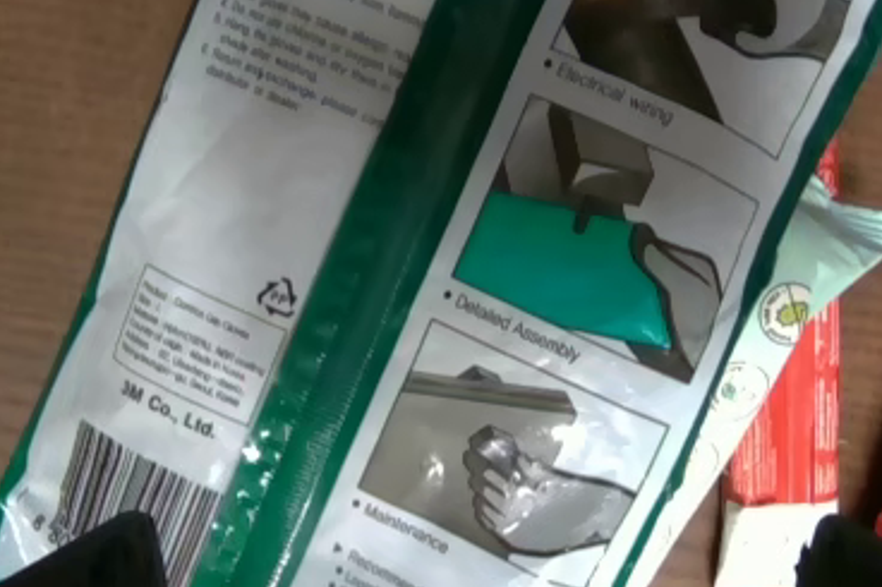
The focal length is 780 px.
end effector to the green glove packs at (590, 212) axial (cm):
6.5
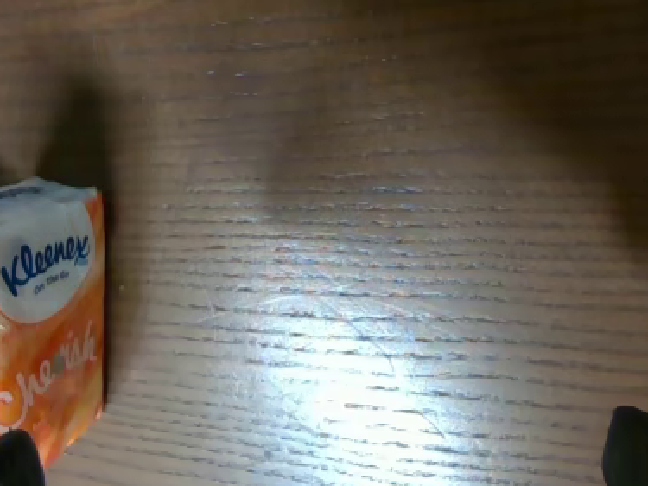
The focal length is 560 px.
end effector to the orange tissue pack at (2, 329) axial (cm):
3.3
